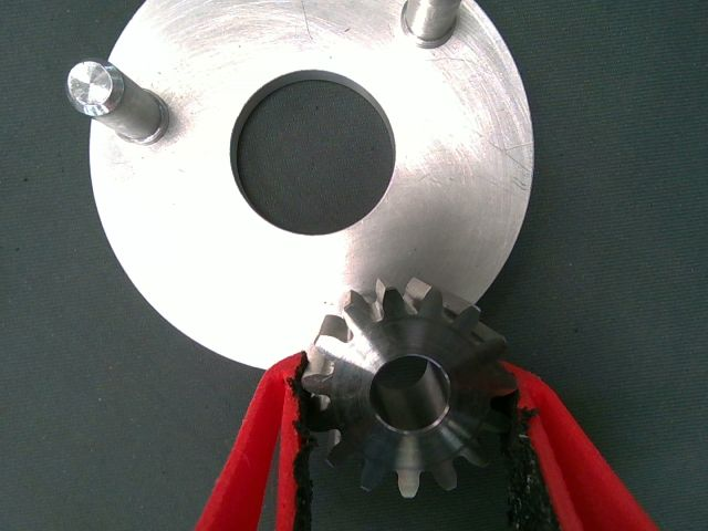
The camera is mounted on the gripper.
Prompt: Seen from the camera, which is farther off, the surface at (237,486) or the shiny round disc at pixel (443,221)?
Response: the shiny round disc at pixel (443,221)

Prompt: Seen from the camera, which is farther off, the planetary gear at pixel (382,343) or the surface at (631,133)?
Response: the surface at (631,133)

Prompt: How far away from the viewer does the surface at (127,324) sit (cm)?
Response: 13.6 cm

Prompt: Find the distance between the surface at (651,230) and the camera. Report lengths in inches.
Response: 5.5 in

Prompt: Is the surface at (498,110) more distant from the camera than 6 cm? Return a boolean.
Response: true

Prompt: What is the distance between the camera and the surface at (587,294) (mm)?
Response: 140 mm

